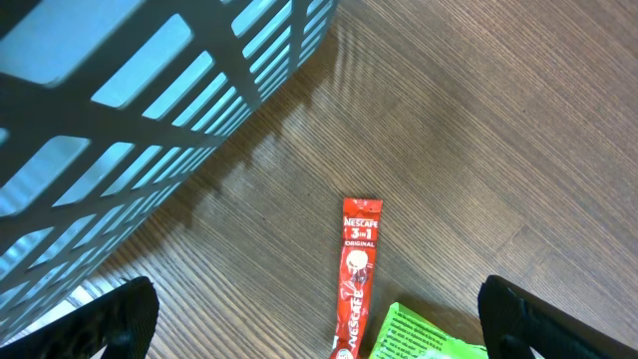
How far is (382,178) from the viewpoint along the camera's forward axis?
0.29 meters

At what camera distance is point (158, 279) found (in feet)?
0.94

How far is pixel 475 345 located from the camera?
28.6 cm

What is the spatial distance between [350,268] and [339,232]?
0.107 feet

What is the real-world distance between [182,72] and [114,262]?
244 mm

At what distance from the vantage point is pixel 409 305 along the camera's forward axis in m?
0.29

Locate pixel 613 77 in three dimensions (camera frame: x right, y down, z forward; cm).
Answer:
(27.7, -9.7, 30.2)

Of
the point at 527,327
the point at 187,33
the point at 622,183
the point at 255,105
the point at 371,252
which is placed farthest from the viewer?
the point at 622,183

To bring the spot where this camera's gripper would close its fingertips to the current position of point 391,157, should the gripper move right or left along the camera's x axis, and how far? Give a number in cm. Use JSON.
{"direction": "right", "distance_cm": 6.5}

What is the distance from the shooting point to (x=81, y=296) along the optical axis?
0.928 feet

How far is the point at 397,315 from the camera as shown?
28.4 cm

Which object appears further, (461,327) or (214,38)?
(461,327)

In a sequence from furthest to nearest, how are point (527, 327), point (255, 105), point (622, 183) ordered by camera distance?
point (622, 183) → point (255, 105) → point (527, 327)

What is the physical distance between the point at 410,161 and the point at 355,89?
82 millimetres

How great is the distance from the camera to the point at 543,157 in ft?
0.98

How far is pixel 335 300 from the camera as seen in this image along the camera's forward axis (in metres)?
0.29

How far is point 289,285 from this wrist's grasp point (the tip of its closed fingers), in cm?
20.6

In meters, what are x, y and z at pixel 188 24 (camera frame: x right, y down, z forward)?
(-0.038, -0.046, 0.094)

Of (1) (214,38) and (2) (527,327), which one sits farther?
(1) (214,38)

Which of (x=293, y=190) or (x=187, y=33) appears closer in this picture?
(x=187, y=33)

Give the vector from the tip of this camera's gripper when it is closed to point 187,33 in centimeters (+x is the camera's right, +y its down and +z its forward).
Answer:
(-3.9, -7.8, 0.2)

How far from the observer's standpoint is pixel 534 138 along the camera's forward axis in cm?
29.9

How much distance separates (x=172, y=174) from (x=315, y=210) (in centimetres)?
12.6

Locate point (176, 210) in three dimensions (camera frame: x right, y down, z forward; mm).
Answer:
(-127, 27, 285)

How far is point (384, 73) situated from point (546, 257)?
230mm

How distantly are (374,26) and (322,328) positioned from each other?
0.28 meters

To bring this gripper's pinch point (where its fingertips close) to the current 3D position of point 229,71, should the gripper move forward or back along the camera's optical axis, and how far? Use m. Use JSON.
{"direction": "forward", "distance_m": 0.051}
